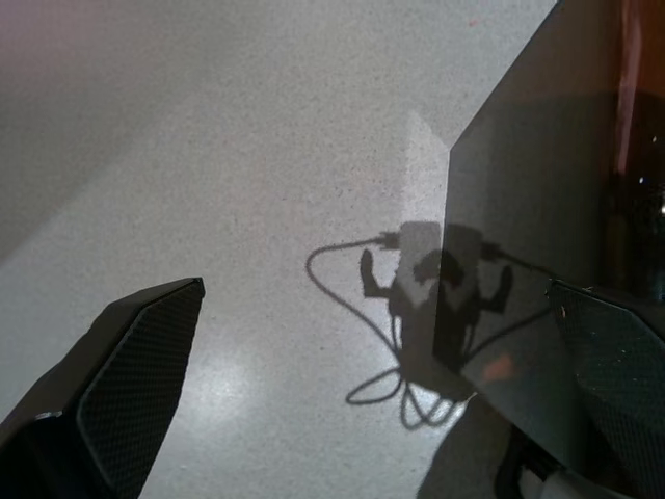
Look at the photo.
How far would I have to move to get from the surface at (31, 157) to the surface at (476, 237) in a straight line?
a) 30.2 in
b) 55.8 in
a
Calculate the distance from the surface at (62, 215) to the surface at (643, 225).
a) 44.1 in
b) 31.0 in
b
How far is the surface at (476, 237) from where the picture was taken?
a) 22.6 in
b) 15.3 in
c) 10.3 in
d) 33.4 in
b
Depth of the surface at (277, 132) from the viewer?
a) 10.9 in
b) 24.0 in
b
